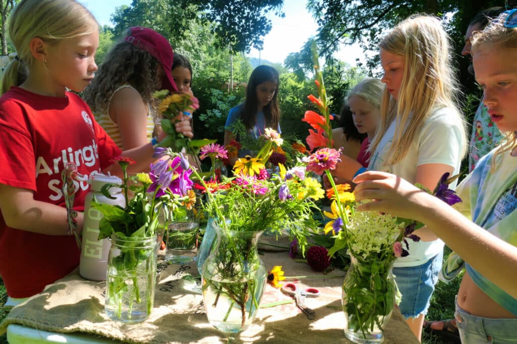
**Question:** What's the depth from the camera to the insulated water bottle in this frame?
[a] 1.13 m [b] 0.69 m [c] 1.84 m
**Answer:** a

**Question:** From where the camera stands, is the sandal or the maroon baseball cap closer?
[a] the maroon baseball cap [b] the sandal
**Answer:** a

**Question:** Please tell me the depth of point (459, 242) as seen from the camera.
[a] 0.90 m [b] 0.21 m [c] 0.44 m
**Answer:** a

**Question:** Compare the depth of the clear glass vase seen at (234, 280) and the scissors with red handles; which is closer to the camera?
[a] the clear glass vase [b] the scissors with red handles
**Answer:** a

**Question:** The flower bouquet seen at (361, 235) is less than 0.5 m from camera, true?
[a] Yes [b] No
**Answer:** b

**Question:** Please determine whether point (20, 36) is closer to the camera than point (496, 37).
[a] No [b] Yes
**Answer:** a

